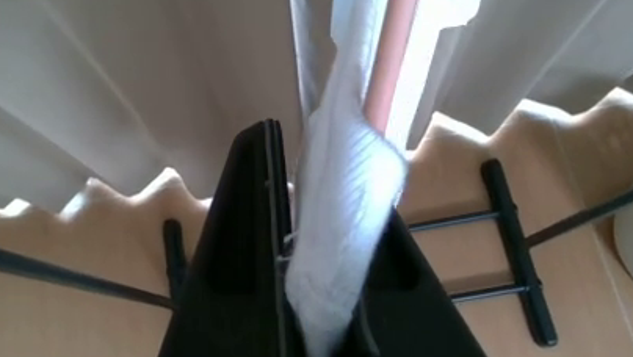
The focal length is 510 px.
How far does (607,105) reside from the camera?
1281mm

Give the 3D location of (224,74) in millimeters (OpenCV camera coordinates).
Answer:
(-137, -154, 739)

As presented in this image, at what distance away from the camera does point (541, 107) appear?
126.5cm

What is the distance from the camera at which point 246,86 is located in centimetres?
78.8

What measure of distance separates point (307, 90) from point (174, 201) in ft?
1.865

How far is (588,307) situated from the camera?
113.8 cm

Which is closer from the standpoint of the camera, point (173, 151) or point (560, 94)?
point (173, 151)

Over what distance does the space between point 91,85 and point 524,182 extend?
3.162ft

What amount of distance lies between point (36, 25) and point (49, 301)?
84.3 cm

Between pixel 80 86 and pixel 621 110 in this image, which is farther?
pixel 621 110

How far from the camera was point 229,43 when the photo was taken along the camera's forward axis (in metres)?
0.663

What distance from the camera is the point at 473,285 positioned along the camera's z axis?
1.155 meters

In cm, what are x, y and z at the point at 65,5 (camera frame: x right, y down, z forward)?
(-27.5, -19.0, 52.3)

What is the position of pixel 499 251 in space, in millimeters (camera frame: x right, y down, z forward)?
(392, 157, 1177)

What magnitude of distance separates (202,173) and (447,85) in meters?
0.531

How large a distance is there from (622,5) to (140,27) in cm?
73.0

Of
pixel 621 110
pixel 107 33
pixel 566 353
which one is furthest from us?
pixel 621 110

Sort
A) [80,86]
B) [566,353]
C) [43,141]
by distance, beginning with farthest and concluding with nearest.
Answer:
[566,353] → [43,141] → [80,86]

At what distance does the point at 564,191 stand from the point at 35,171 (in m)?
1.152

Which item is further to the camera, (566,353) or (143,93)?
(566,353)

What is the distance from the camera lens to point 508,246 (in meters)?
1.165

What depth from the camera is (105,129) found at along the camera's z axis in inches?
33.21

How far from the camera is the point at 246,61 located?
0.714 meters
